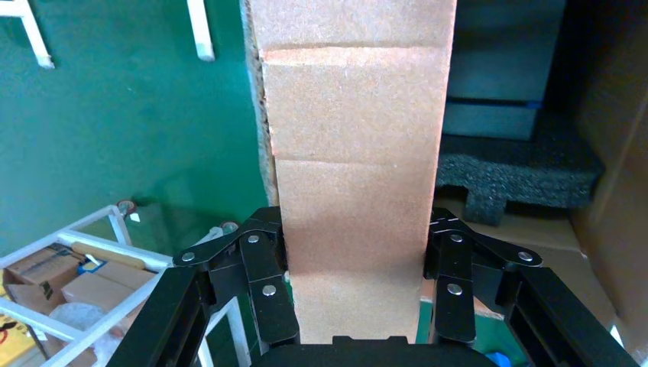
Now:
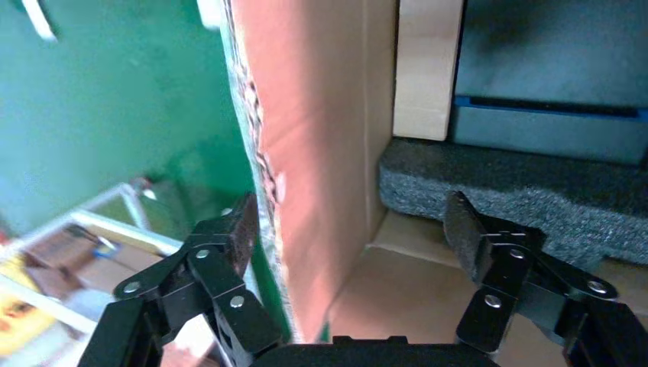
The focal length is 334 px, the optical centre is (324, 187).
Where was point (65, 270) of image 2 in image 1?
[48, 285]
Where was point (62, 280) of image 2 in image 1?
[44, 295]
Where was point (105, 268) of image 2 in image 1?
[90, 282]
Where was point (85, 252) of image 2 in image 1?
[69, 269]
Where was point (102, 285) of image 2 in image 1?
[88, 298]
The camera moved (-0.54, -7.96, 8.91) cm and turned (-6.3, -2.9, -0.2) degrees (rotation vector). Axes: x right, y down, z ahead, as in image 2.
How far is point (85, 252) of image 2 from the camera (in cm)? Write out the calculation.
Same point in image 1: (69, 269)
Lens distortion: small
With the camera's turn undone = (69, 269) rotated by (6.3, 2.9, 0.2) degrees = (99, 228)
Shift in y = 228 - 252 = -24 px
Pixels from centre = 228 - 187 = 41 px
Depth = (focal length * move down - pixels from centre * move ahead) / shift = (334 * (-7.96) - 41 * 8.91) / (-24) = (-2658.64 - 365.31) / (-24) = -3023.95 / (-24) = 126.0 cm
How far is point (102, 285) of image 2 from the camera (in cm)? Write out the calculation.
Same point in image 1: (88, 298)
Lens distortion: small
With the camera's turn undone = (88, 298) rotated by (6.3, 2.9, 0.2) degrees = (118, 255)
Shift in y = 255 - 285 = -30 px
Pixels from centre = 255 - 187 = 68 px
Depth = (focal length * move down - pixels from centre * move ahead) / shift = (334 * (-7.96) - 68 * 8.91) / (-30) = (-2658.64 - 605.88) / (-30) = -3264.52 / (-30) = 108.8 cm
